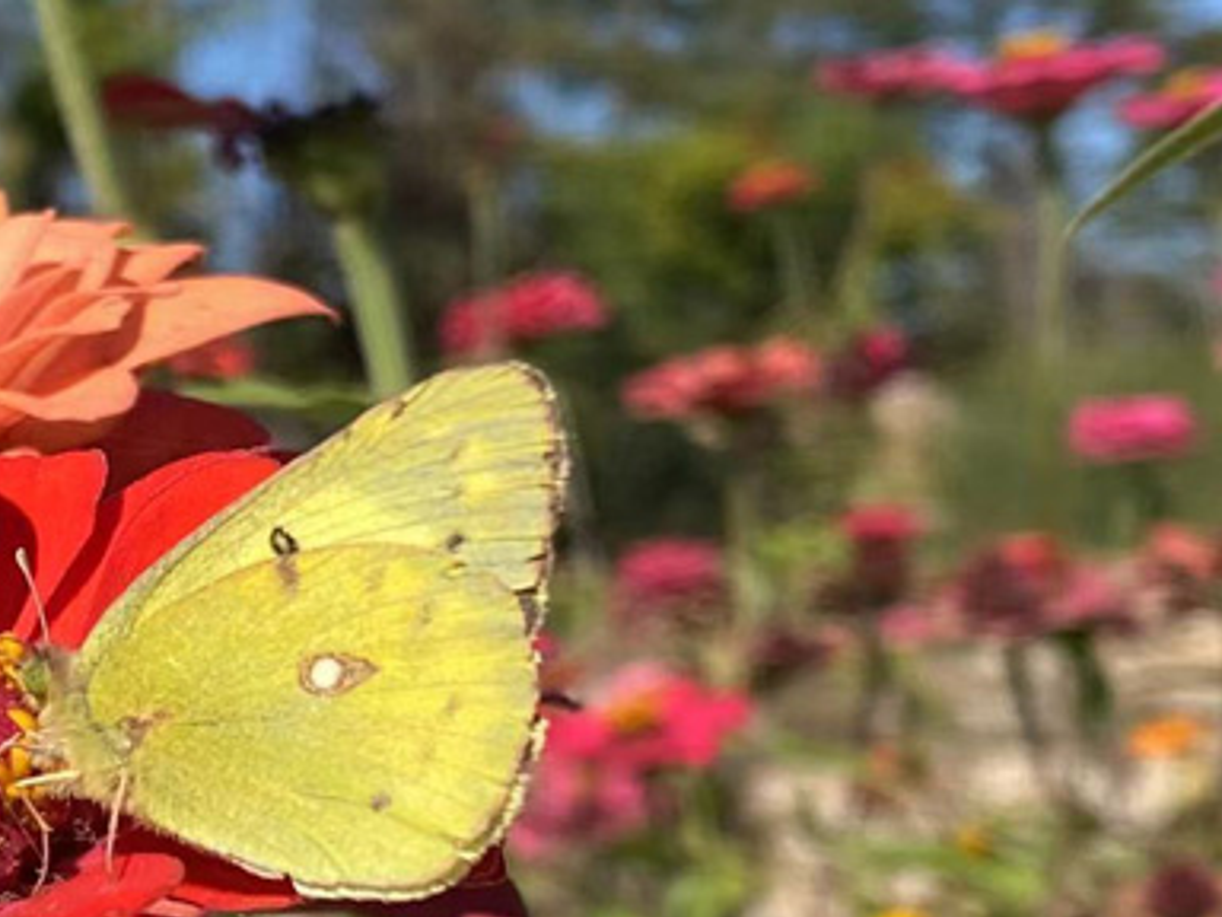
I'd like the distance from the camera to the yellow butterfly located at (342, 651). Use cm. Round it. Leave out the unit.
22

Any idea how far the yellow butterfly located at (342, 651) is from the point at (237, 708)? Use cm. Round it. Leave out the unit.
1

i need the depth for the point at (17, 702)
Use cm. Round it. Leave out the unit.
23

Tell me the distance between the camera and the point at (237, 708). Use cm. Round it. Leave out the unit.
23

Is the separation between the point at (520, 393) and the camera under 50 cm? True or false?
True

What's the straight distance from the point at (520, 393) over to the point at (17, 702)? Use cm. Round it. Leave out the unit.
4

